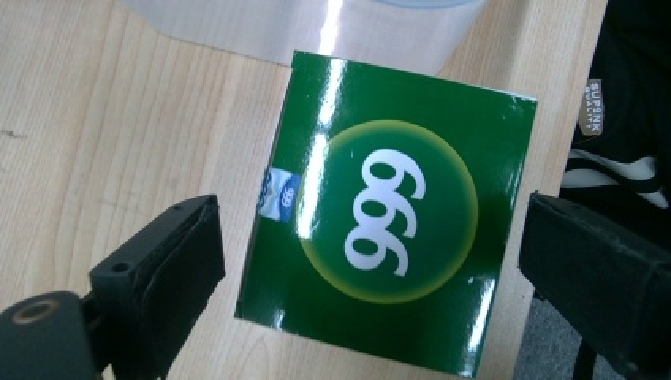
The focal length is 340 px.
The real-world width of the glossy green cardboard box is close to 0.075 meters.
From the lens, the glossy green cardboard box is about 0.104 meters away.
